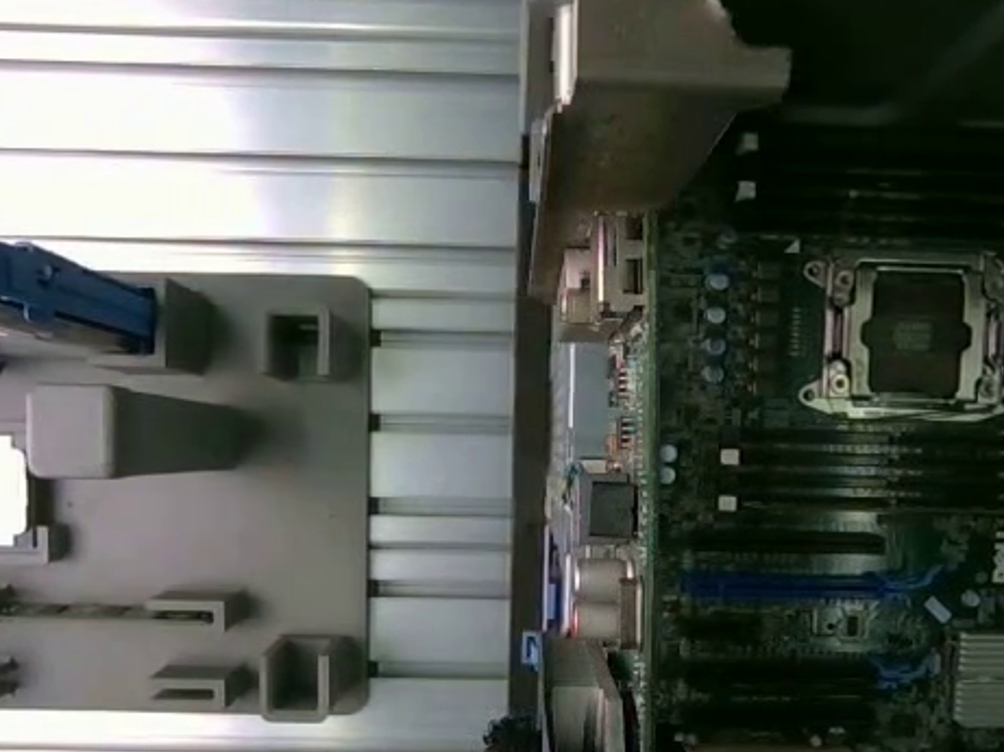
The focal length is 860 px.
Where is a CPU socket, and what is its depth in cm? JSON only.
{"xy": [913, 321], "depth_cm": 38.7}
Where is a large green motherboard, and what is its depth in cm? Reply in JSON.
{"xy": [913, 367], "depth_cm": 38.8}
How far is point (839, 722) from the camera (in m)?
0.403
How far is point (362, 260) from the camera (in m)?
0.402
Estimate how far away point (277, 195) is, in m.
0.400
